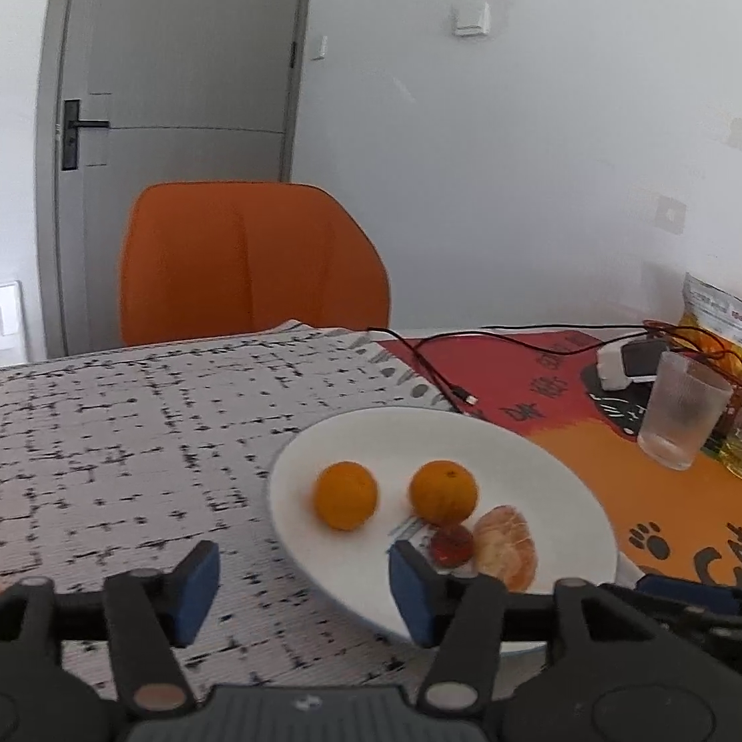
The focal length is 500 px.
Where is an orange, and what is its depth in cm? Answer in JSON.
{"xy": [346, 489], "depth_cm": 27.7}
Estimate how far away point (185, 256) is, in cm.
69.9
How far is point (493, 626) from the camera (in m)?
0.078
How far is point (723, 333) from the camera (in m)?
0.513
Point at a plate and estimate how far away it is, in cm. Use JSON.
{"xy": [391, 441], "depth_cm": 34.1}
